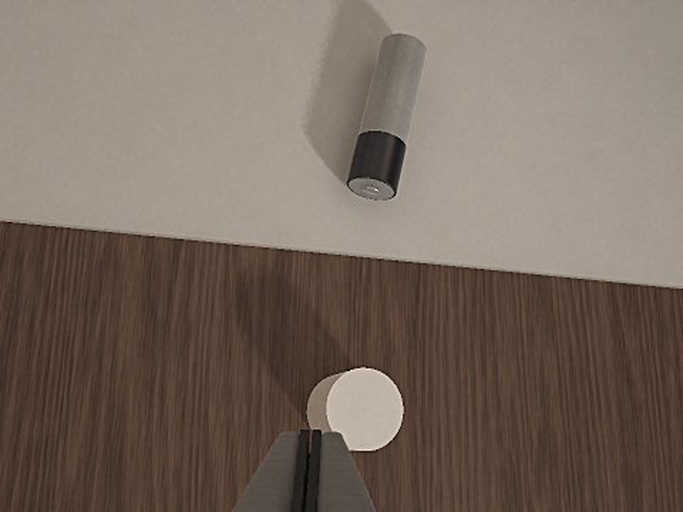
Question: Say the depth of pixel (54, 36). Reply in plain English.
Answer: 25.9 cm, roughly.

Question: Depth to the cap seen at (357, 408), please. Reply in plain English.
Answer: Close to 22.8 cm.

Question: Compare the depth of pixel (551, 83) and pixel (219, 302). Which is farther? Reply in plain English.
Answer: It would be pixel (551, 83).

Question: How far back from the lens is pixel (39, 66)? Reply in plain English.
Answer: It's roughly 25.4 cm from the lens.

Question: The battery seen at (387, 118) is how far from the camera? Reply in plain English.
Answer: The camera is 27.0 cm from the battery seen at (387, 118).

